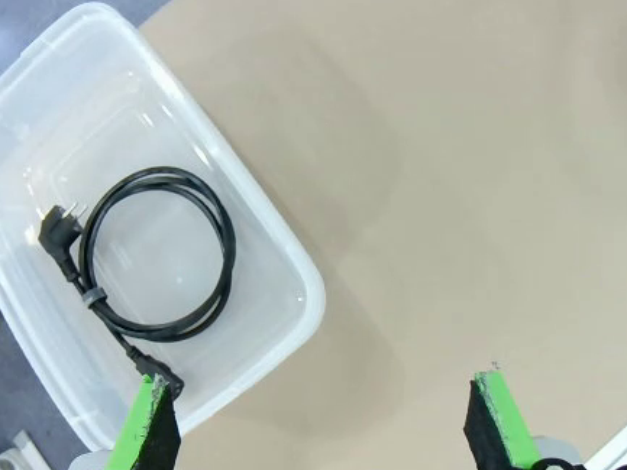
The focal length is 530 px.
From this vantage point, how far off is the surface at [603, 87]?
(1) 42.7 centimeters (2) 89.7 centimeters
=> (1) 42.7 centimeters
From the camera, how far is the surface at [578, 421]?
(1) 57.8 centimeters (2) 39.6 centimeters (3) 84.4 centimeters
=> (2) 39.6 centimeters
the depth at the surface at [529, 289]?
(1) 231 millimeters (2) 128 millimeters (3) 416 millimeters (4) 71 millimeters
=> (3) 416 millimeters
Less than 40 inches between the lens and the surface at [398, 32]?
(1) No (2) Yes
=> (2) Yes
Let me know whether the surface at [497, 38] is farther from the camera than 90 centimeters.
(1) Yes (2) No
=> (2) No
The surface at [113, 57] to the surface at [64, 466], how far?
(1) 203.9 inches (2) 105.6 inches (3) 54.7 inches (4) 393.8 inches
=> (3) 54.7 inches
